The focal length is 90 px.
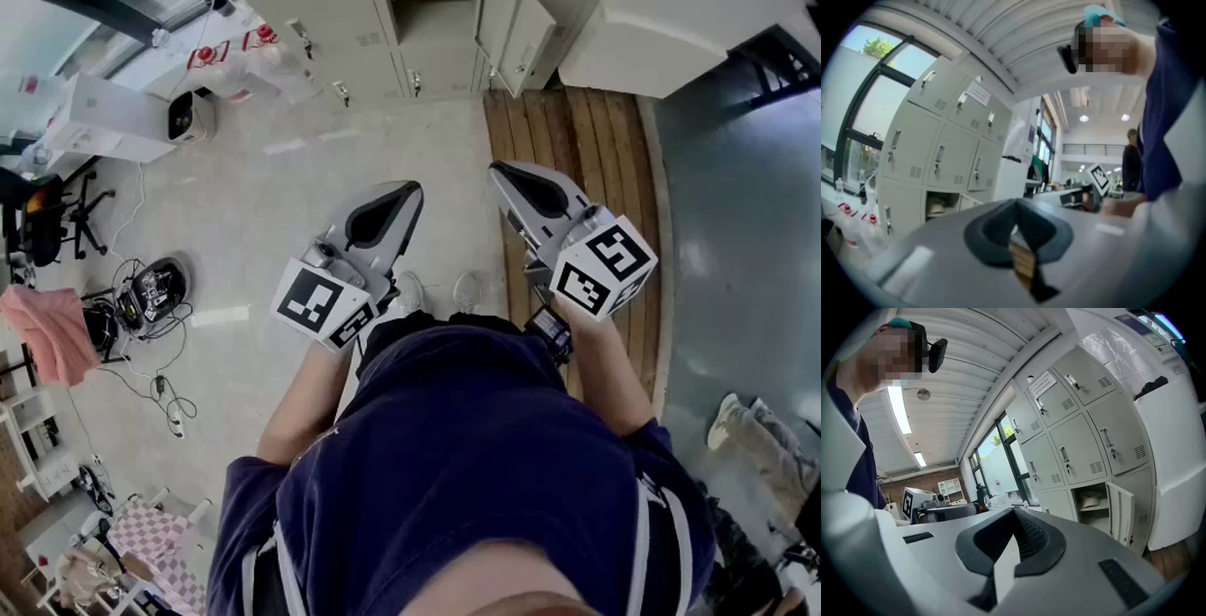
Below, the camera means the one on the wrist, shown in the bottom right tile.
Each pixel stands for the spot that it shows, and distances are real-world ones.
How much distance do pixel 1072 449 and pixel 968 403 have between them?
212.2 centimetres

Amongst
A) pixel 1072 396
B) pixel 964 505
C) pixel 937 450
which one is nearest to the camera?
pixel 964 505

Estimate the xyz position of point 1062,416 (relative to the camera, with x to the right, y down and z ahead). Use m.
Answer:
(0.320, -0.314, 0.534)

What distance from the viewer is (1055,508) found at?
67.2 cm

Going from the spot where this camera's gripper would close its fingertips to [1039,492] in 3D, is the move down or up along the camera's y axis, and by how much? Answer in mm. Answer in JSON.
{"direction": "down", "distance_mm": 207}

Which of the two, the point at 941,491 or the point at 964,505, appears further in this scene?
the point at 941,491

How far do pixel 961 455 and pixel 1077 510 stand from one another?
4021 millimetres

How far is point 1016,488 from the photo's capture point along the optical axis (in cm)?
204.2

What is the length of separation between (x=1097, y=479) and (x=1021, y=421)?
735 millimetres

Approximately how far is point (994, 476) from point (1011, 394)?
1.633 metres

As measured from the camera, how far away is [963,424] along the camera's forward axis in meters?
2.194

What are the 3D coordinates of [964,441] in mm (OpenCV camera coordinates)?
(-1704, -729, 2866)

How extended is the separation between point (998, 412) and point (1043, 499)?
1.950 meters

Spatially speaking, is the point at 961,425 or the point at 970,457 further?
the point at 970,457

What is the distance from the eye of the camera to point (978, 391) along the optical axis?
1452mm

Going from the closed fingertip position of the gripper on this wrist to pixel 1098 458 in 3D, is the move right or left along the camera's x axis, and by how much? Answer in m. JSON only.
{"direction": "right", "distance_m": 0.507}

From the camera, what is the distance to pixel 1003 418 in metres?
2.016

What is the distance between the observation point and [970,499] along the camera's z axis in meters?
3.775

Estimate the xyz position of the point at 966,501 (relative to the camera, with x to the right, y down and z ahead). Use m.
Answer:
(-2.141, 1.765, 3.574)

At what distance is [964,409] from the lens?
5.722 feet

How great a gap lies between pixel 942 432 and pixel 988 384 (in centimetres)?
178.5

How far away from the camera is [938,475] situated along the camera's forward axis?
3326 mm

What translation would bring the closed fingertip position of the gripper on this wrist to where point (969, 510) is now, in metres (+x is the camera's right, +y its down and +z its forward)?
(-0.070, 0.031, 0.030)

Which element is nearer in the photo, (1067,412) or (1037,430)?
(1067,412)

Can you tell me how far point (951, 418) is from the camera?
178.7cm

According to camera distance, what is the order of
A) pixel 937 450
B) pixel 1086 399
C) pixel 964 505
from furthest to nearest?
pixel 937 450 → pixel 1086 399 → pixel 964 505

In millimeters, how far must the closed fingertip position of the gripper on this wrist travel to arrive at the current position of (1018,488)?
1808
